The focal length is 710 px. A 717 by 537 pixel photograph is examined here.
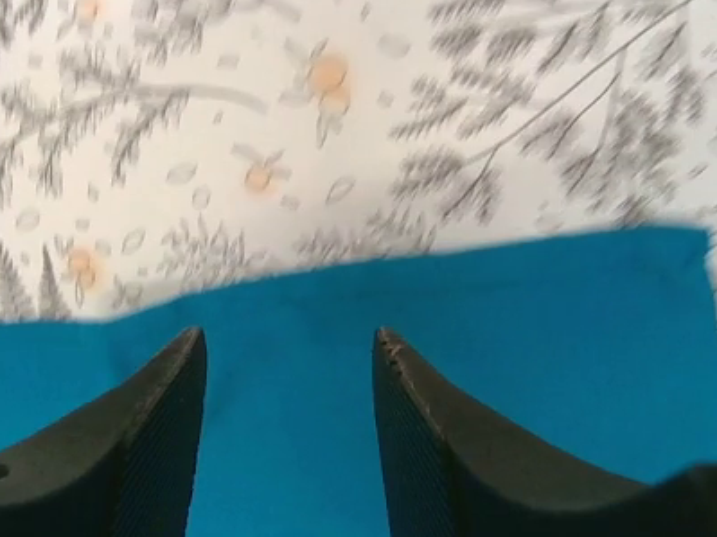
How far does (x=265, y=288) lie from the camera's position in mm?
246

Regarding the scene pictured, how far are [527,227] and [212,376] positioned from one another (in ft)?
0.396

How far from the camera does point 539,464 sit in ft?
0.263

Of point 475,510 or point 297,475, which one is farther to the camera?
point 297,475

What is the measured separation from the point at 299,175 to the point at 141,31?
7.8 cm

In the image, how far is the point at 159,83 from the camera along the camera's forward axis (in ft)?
0.807

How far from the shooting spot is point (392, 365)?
0.120m

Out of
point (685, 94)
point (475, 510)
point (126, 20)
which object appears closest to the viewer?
point (475, 510)

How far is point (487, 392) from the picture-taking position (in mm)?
239

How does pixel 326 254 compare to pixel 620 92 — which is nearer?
pixel 620 92

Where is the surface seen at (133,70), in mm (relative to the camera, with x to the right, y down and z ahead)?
(-81, -71, 247)

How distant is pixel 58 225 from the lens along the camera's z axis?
259 millimetres

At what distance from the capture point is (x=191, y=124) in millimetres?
246

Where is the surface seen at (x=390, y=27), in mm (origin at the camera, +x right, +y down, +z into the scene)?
(10, -79, 232)

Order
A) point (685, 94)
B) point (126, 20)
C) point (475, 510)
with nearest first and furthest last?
point (475, 510), point (685, 94), point (126, 20)

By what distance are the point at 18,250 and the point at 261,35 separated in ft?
0.412

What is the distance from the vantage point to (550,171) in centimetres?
23.0

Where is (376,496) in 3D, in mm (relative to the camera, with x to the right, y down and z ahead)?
(6, 80, 250)

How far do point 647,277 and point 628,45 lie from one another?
0.072 meters

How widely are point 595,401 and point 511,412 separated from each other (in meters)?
0.026

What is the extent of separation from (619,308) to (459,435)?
15.5cm

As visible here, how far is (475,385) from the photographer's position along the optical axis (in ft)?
0.786
